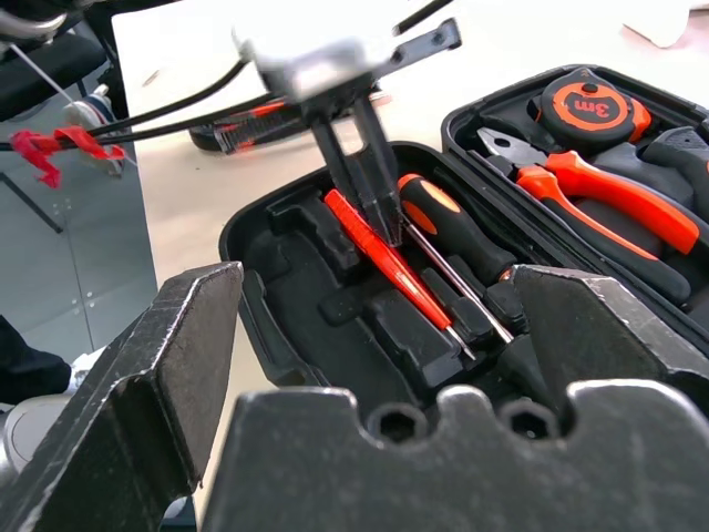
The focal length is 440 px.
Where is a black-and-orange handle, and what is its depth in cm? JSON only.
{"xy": [434, 211], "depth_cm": 23.2}
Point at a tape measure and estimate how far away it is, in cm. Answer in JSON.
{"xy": [584, 111], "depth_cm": 25.2}
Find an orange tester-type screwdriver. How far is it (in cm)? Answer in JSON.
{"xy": [384, 257], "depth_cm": 21.9}
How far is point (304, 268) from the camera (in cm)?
23.9
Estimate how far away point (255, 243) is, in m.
0.25
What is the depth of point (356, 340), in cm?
21.2
